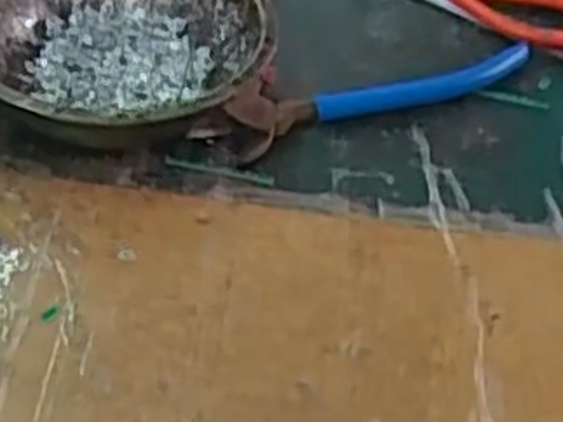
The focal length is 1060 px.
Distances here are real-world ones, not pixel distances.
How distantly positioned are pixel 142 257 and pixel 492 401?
0.124 meters

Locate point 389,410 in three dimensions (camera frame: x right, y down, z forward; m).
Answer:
(0.033, 0.061, 0.331)

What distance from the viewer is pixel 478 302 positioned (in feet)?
1.209

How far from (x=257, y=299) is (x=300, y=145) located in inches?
3.30

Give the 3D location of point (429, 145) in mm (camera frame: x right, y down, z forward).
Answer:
(58, -26, 425)

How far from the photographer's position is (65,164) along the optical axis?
0.391 meters

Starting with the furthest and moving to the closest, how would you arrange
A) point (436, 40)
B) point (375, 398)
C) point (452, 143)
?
point (436, 40) > point (452, 143) > point (375, 398)

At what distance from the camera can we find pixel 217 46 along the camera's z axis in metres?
0.437

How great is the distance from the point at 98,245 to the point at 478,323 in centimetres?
13.2

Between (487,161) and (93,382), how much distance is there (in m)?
0.187

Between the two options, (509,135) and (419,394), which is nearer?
(419,394)

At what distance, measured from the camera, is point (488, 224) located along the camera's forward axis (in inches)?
15.69

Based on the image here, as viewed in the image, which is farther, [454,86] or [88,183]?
[454,86]

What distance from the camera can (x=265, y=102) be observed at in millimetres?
419

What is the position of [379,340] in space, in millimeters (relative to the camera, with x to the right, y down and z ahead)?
(31, 42, 350)

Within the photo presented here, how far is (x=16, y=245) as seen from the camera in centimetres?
36.3

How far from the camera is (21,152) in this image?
0.395 m

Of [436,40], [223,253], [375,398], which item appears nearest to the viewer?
[375,398]

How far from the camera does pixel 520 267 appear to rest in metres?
0.382

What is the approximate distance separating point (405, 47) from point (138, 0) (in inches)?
4.66

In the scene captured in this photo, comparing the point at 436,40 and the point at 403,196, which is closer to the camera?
the point at 403,196

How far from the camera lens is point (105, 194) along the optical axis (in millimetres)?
383

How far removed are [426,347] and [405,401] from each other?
24 millimetres
